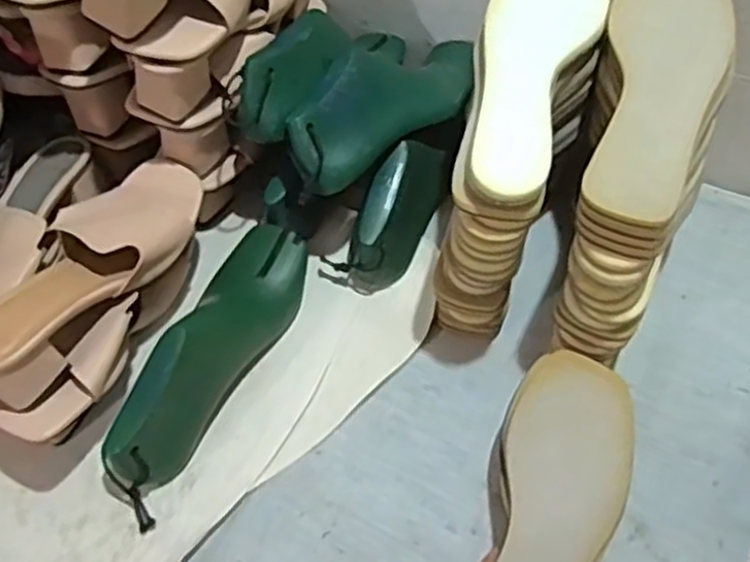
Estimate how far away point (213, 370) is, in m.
0.606
